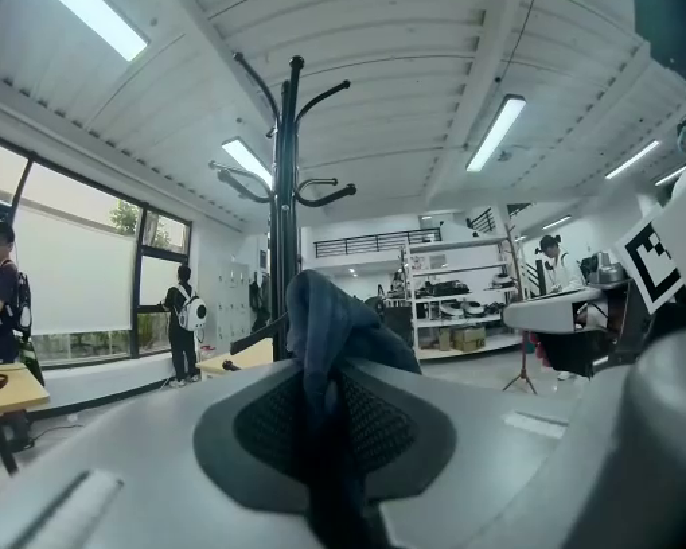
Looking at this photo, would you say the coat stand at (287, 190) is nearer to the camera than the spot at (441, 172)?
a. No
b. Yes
b.
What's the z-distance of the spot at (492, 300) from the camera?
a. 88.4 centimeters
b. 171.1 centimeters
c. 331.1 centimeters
c.
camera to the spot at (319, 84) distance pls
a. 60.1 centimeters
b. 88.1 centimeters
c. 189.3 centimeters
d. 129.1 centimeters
d.
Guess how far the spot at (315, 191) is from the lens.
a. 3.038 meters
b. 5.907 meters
a.
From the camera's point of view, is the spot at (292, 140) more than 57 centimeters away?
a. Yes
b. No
b.
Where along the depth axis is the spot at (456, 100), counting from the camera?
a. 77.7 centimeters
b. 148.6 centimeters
b.
